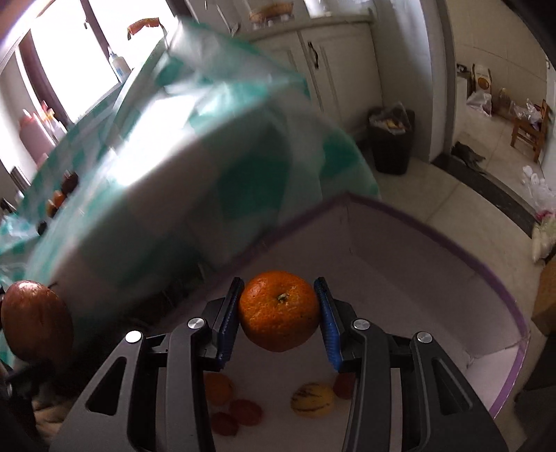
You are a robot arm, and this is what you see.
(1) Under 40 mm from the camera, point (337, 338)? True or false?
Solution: false
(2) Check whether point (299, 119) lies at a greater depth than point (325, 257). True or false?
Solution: false
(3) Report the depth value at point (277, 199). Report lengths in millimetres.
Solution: Close to 181 mm.
